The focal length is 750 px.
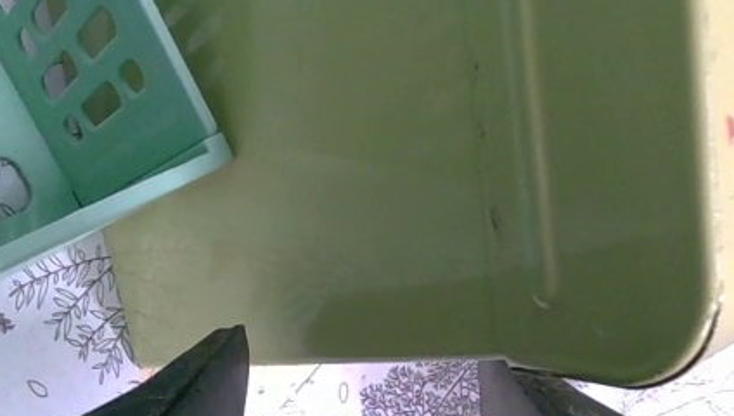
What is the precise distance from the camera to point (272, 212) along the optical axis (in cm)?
15.1

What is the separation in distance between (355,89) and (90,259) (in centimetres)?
12.7

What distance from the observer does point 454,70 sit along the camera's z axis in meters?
0.109

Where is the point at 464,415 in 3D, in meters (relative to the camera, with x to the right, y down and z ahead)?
(0.040, 0.084, 0.298)

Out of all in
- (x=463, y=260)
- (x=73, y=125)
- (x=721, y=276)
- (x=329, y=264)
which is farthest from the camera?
(x=73, y=125)

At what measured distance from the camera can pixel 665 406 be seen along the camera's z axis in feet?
1.264

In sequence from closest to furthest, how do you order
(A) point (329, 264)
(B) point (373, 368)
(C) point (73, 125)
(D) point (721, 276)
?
1. (D) point (721, 276)
2. (A) point (329, 264)
3. (C) point (73, 125)
4. (B) point (373, 368)

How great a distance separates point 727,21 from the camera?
94 millimetres

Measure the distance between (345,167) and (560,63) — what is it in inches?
1.87

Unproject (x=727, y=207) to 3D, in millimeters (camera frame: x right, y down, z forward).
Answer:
(45, 0, 92)

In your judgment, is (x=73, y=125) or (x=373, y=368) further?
(x=373, y=368)

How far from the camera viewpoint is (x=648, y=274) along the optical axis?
0.090 meters

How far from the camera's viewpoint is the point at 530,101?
0.099 m

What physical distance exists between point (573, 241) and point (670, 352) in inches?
0.72

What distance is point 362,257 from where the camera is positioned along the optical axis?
132 mm

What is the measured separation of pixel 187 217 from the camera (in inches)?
7.07

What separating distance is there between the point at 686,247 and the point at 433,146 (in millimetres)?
41

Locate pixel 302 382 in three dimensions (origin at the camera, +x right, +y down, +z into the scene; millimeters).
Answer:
(-22, 60, 255)

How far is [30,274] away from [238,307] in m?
0.076

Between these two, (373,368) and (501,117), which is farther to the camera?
(373,368)

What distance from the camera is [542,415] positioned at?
96mm

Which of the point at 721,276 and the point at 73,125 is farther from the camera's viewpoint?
the point at 73,125
